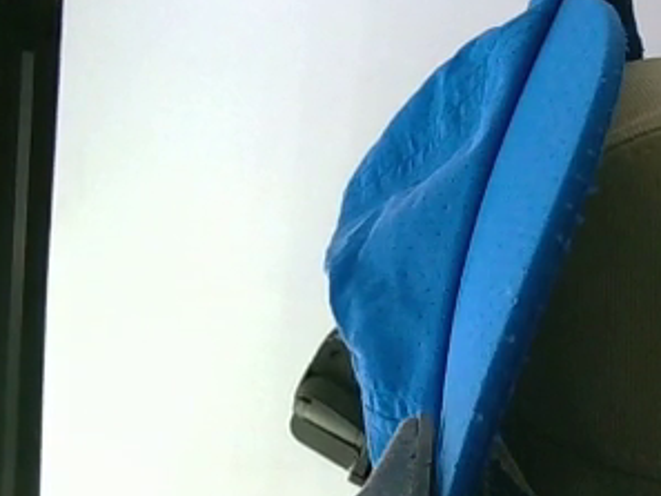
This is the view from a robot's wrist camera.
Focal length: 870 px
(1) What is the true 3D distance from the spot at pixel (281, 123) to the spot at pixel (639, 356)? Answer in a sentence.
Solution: The distance is about 82.0 cm.
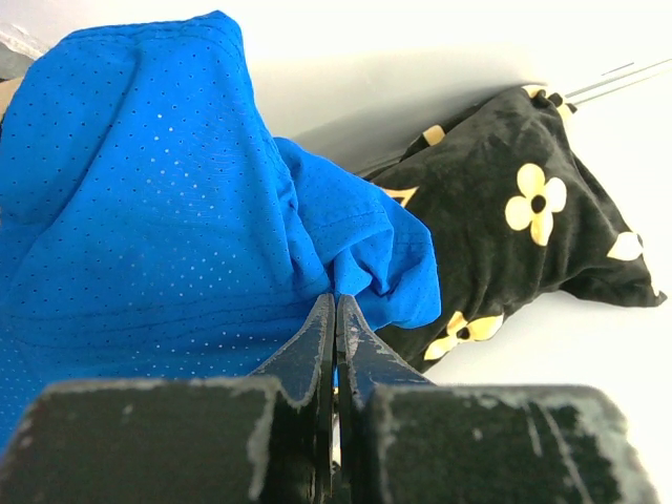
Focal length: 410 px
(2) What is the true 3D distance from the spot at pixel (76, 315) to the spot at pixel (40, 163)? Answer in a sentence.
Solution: The distance is about 5.3 cm.
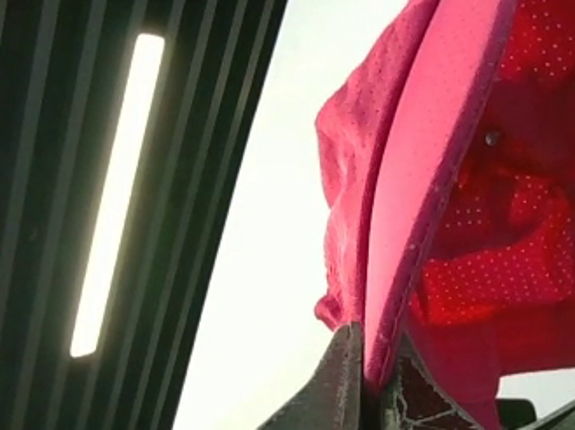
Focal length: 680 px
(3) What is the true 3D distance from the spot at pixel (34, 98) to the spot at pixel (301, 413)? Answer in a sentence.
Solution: The distance is about 255.4 cm.
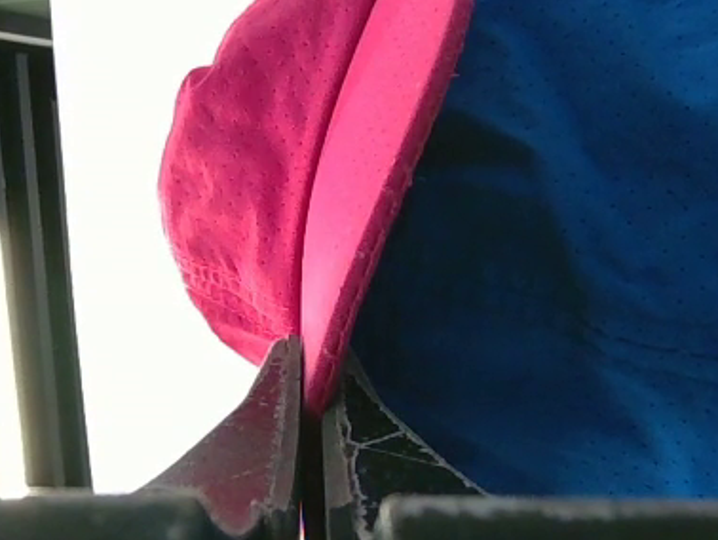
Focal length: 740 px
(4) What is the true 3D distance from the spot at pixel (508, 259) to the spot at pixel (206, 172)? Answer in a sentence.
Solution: The distance is about 7.7 cm.
